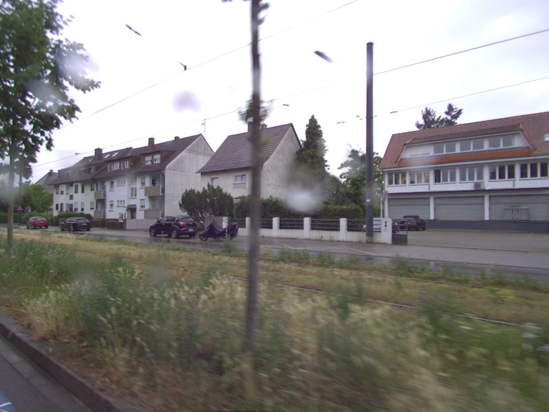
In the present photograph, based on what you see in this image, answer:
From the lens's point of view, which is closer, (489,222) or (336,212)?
(336,212)

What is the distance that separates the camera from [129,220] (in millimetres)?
41526

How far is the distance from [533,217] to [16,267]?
143 ft

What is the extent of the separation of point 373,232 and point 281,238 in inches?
252

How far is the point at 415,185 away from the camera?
4331 centimetres

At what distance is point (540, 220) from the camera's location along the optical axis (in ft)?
119

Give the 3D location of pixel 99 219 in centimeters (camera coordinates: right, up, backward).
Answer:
(-2514, -186, -4734)

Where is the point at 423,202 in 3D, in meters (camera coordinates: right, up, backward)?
(17.90, 0.46, -42.99)

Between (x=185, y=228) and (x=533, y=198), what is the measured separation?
35.1 metres

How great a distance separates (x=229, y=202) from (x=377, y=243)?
13.3 metres

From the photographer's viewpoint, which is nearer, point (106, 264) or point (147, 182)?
point (106, 264)

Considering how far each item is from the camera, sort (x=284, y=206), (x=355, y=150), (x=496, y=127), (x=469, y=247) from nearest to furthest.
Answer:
(x=469, y=247) < (x=355, y=150) < (x=284, y=206) < (x=496, y=127)

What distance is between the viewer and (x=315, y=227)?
23.1 m

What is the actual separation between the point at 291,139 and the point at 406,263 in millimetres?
26856

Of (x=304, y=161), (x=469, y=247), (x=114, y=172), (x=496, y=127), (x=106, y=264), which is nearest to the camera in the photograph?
(x=106, y=264)

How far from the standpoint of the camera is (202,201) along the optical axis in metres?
28.0

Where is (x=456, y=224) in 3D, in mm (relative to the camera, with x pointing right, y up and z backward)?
(20442, -2022, -40539)

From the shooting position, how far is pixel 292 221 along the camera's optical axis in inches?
952

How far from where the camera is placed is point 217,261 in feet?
38.8

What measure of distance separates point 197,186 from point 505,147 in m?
35.0

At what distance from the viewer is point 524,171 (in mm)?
43947

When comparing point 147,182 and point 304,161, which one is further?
point 147,182

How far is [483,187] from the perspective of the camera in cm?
3855
